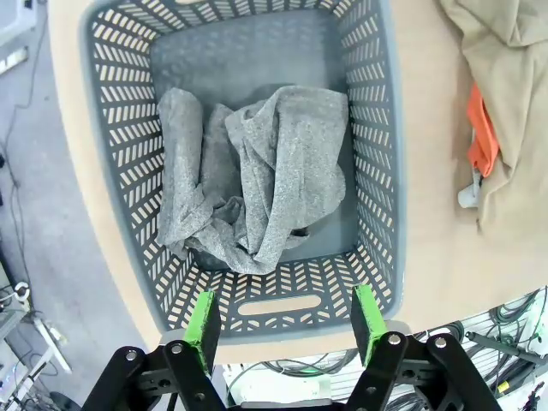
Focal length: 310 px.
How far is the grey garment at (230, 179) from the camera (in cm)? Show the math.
Physical span ≈ 17.6 cm
Endpoints: (164, 179), (344, 180)
Apparent span = sqrt((344 - 164)^2 + (180 - 179)^2) = 180 px
Distance = focal length * physical span / apparent span = 310 * 17.6 / 180 = 30.3 cm
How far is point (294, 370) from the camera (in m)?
0.604
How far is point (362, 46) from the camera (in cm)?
22.8
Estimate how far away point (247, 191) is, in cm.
25.9
